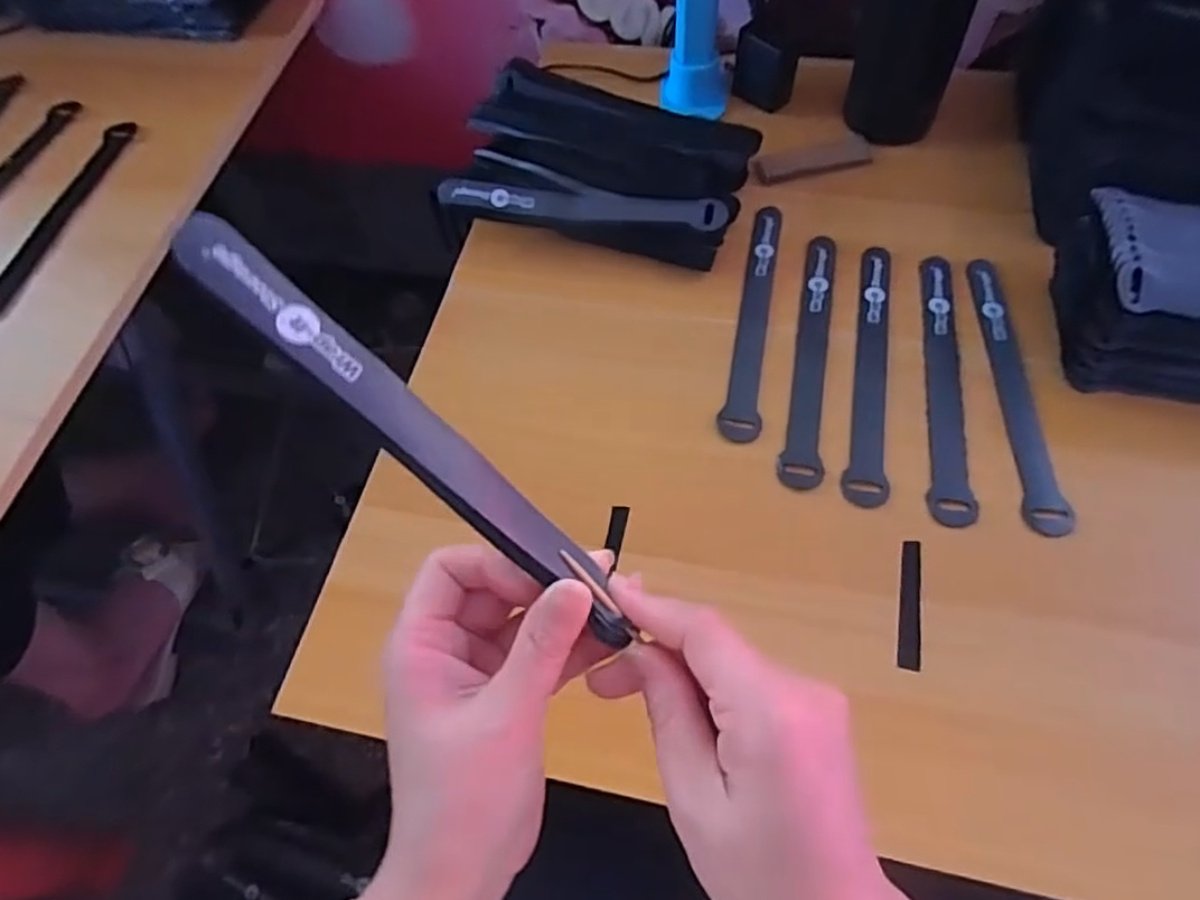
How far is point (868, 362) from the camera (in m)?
0.46
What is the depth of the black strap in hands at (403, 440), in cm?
24.8
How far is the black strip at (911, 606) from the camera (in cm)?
37.8
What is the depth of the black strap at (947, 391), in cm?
44.9
